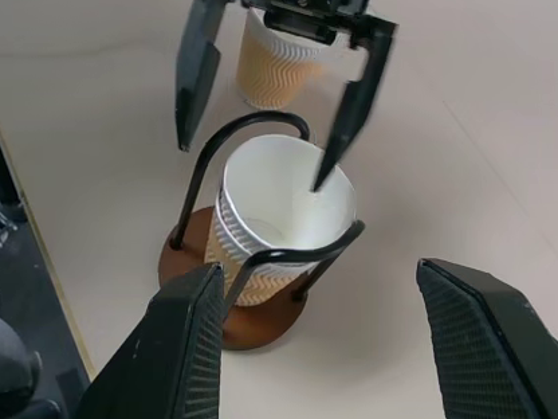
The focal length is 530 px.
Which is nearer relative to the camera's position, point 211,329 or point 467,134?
point 211,329

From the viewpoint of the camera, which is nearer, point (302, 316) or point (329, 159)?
point (329, 159)

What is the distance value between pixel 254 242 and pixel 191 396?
190 mm

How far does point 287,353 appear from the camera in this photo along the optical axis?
343 mm

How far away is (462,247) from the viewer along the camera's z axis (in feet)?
1.439

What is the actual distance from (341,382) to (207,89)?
0.205m

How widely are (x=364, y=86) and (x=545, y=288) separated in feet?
0.966

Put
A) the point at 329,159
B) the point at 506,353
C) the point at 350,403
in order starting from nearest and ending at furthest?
1. the point at 506,353
2. the point at 329,159
3. the point at 350,403

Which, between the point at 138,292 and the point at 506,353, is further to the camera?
the point at 138,292

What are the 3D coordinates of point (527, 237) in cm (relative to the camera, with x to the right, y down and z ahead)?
(21.8, 2.4, 47.0)

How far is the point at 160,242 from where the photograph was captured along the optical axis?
361 mm

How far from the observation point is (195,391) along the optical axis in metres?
0.068

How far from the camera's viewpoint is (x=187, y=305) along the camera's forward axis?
7.9 centimetres

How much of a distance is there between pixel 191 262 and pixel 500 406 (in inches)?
11.67

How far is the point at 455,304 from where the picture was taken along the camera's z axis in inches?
3.40

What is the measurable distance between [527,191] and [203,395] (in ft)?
1.612

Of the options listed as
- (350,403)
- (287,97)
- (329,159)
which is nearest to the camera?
(329,159)

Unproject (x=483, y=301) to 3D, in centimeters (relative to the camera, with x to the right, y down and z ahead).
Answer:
(3.0, 1.4, 7.9)

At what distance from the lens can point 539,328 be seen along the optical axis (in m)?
0.074

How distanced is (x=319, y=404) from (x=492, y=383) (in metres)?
0.279

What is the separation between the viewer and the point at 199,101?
250 mm

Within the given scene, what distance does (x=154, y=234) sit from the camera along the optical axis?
362 millimetres

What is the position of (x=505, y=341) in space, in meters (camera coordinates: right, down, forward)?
(0.030, 0.018, 0.072)
